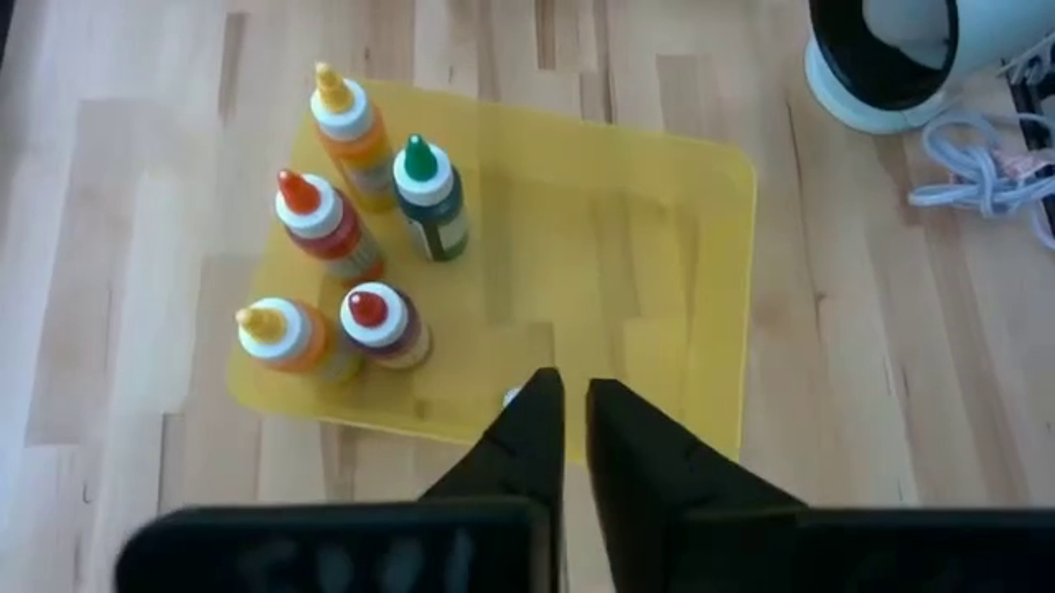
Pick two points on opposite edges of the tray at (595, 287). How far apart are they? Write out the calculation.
Real size ~ 22.0 cm
Edges: (479, 435), (530, 111)
Size in pixels = sqrt((530 - 479)**2 + (435 - 111)**2) = 328 px
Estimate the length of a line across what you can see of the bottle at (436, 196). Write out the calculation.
Real size ~ 3.1 cm
Edges: (400, 202), (461, 193)
Size in pixels = sqrt((461 - 400)**2 + (202 - 193)**2) = 62 px
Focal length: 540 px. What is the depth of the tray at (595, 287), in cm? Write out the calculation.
Distance = focal length * real size / size in pixels = 540 * 22.0 / 328 = 36.2 cm
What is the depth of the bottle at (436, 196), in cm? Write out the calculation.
Distance = focal length * real size / size in pixels = 540 * 3.1 / 62 = 27.0 cm
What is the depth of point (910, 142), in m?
0.387
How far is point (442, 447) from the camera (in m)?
0.317
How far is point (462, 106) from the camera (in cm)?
36.8
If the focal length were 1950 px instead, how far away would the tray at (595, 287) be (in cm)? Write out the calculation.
Distance = focal length * real size / size in pixels = 1950 * 22.0 / 328 = 130.8 cm
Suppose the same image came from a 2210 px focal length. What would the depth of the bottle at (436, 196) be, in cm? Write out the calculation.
Distance = focal length * real size / size in pixels = 2210 * 3.1 / 62 = 110.5 cm
